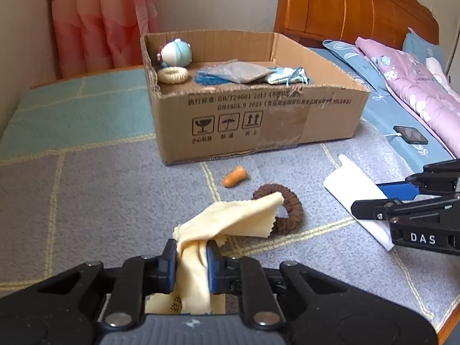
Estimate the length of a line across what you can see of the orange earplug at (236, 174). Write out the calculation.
Actual span ≈ 2.6 cm
Edge pixels: (222, 184), (246, 169)
Span in pixels = √((246 − 222)² + (184 − 169)²) = 28 px
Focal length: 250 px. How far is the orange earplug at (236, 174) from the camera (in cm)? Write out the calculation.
Depth = focal length × actual span ÷ span in pixels = 250 × 2.6 ÷ 28 = 23.2 cm
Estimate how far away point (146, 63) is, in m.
0.255
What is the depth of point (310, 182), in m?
0.239
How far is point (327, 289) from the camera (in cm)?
7.4
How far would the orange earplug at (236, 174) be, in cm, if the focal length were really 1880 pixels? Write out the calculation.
Depth = focal length × actual span ÷ span in pixels = 1880 × 2.6 ÷ 28 = 174.6 cm
